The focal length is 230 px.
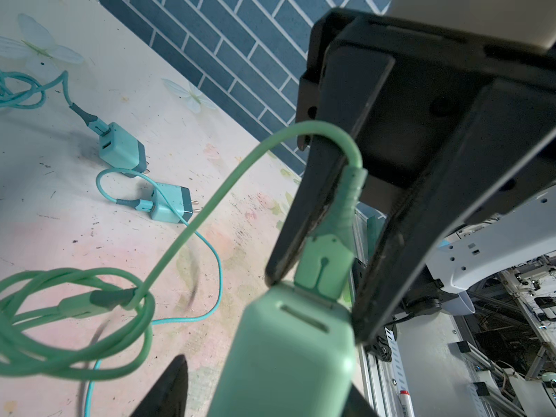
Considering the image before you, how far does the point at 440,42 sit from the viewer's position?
86 millimetres

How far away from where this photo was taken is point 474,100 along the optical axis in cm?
8.0

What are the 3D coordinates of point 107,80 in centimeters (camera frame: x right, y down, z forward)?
(-25.8, -18.0, 33.8)

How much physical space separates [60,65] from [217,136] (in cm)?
24.0

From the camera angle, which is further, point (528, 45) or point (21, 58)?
point (21, 58)

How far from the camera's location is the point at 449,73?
0.080 m

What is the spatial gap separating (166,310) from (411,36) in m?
0.260

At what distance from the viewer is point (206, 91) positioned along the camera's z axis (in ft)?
1.878

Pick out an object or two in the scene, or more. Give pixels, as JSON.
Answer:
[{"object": "green cable plug", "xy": [326, 260]}]

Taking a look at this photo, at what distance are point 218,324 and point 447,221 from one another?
249 mm

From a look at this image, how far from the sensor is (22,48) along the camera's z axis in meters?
0.268

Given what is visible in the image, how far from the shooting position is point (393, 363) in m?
0.463

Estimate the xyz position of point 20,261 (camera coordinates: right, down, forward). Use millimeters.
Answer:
(-213, 40, 165)

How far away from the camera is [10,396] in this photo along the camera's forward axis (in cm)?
12.6

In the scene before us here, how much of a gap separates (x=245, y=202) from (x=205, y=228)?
0.108 metres

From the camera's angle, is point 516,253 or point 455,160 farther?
point 516,253

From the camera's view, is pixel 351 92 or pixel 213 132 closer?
pixel 351 92

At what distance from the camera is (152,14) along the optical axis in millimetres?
492
